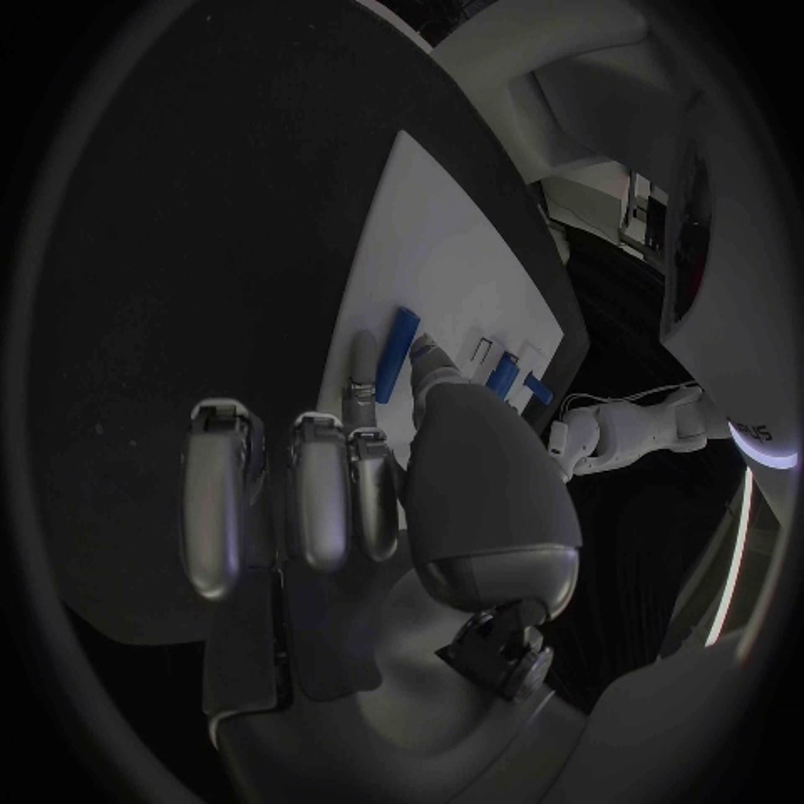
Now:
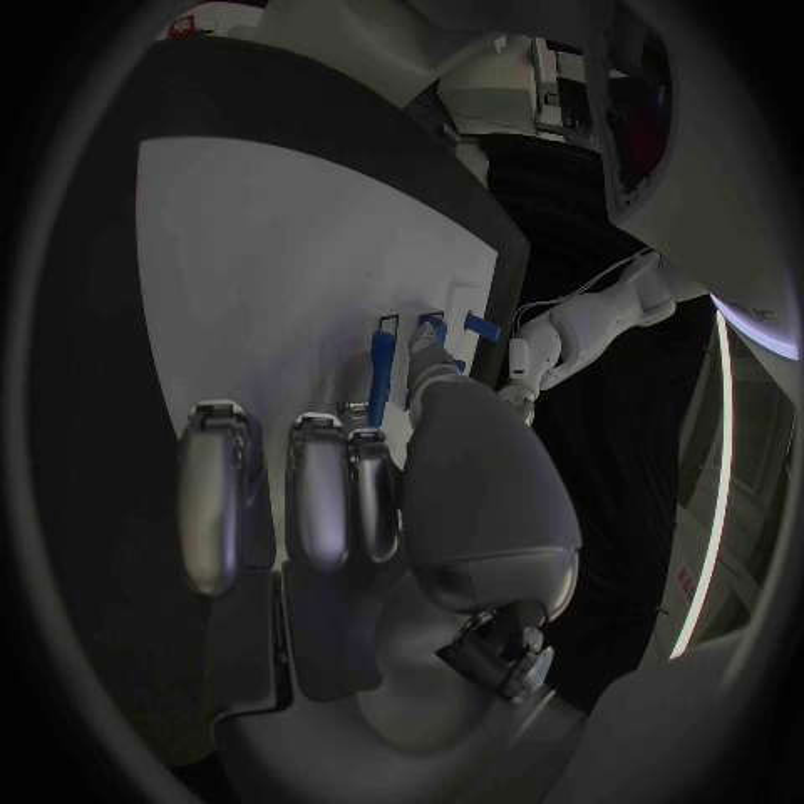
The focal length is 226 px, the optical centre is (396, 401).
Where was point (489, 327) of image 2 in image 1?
[544, 390]
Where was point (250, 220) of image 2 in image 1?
[437, 220]
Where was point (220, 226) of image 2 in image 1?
[421, 212]
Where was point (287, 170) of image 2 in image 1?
[464, 204]
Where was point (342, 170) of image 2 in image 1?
[490, 222]
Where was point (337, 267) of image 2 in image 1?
[467, 283]
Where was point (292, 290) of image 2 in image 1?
[440, 280]
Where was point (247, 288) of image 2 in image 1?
[420, 260]
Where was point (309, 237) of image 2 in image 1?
[461, 253]
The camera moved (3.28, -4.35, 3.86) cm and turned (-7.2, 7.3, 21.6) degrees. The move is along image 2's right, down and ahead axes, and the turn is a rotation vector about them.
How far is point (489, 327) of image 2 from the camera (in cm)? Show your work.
In image 1: (544, 390)
Lens distortion: too large to triangulate
Depth by eye ≈ 25.0 cm
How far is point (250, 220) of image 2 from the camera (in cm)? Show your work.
In image 1: (437, 220)
Lens distortion: too large to triangulate
Depth by eye ≈ 6.9 cm
